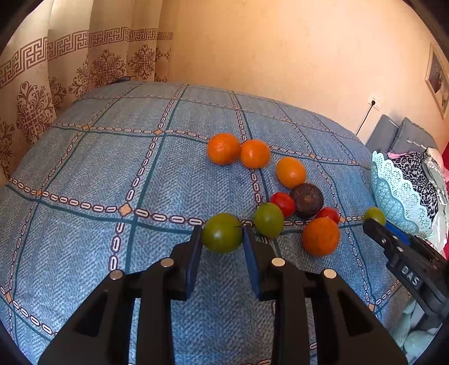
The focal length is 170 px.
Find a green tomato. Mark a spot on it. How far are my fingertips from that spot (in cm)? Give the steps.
Where the fingertips would meet: pixel (222, 230), depth ≈ 13.1 cm
Green tomato: pixel (222, 236), depth ≈ 10.7 cm
Forward = object depth - fingertip depth = 10.7 - 13.1 = -2.4 cm
Right of the fingertips ≈ 0.0 cm
Down from the fingertips ≈ -0.2 cm
Distance = √(forward² + right² + down²) = √((-2.4)² + 0.0² + (-0.2)²) = 2.4 cm
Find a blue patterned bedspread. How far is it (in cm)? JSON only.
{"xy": [112, 168], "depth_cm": 16.0}
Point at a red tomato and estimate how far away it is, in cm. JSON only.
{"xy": [283, 203], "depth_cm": 15.8}
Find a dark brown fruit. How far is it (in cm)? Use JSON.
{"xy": [307, 200], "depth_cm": 16.7}
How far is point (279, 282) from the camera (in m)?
0.063
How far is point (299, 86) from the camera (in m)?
0.897
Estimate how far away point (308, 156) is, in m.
0.265
